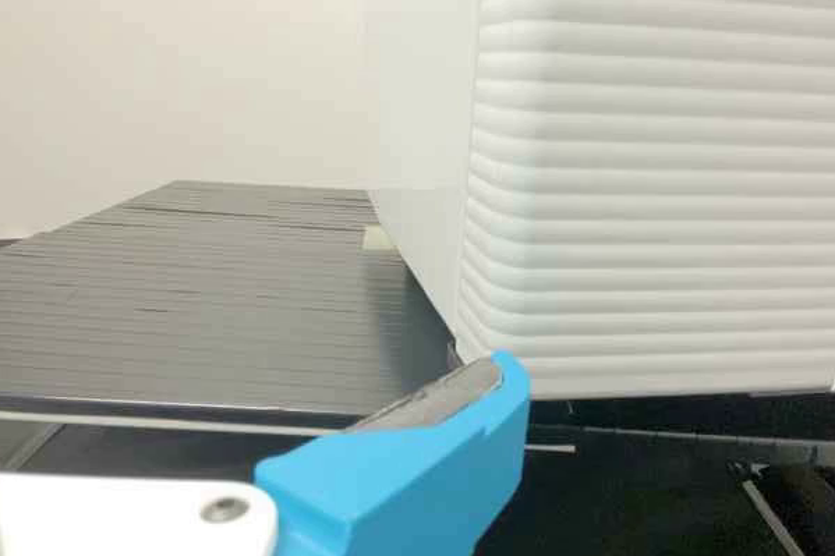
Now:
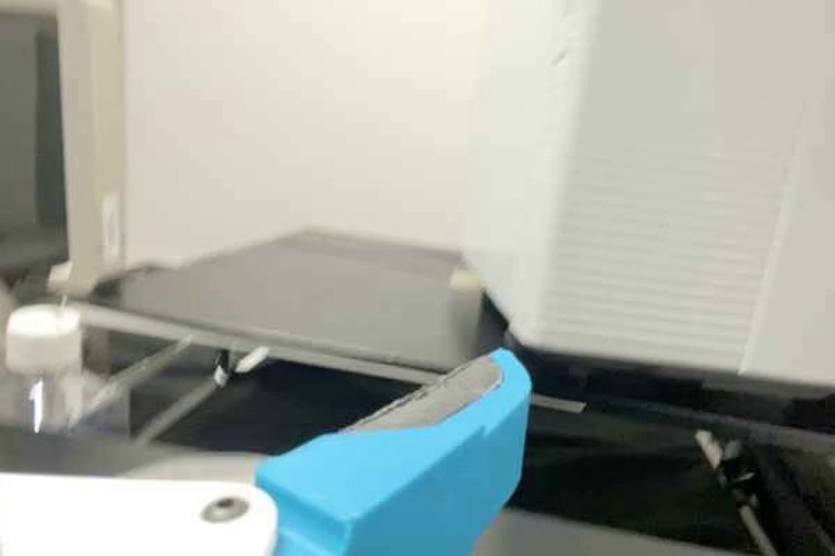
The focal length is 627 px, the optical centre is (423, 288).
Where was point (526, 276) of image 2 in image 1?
[482, 279]
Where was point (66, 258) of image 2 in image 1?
out of view
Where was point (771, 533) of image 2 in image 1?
[789, 516]
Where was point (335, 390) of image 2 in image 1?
hidden
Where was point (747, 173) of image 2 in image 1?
out of view
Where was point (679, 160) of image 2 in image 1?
[741, 50]
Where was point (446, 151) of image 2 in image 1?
[340, 69]
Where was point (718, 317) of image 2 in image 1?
[802, 313]
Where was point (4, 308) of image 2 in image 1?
out of view
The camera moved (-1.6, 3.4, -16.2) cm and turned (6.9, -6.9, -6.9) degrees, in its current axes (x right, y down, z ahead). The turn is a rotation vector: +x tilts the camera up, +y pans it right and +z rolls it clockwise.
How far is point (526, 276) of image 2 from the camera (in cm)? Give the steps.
In image 1: (482, 279)
Lens distortion: small
Corrected for the turn = (482, 279) rotated by (-6.9, 6.9, 6.9) degrees = (556, 367)
Disparity in y = 367 - 276 = 91 px
Pixels from centre = 367 - 288 = 79 px
Depth = (focal length * move down - pixels from centre * move ahead) / disparity = (627 * 3.4 - 79 * (-16.2)) / 91 = (2131.8 - (-1279.8)) / 91 = 3411.6 / 91 = 37.5 cm
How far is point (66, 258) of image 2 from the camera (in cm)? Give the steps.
In image 1: out of view, so can't triangulate
Depth by eye: about 57.2 cm
